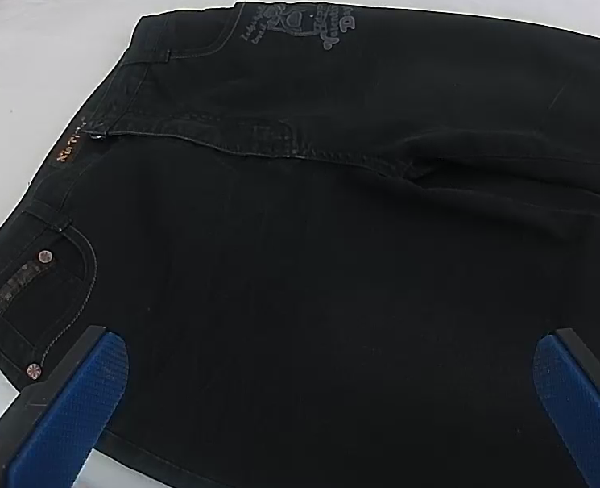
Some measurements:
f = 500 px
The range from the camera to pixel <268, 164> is 15.3 inches.
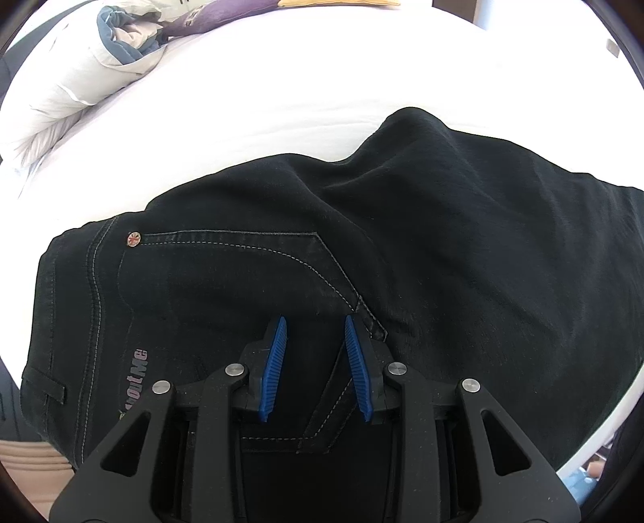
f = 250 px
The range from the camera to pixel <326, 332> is 5.3 inches.
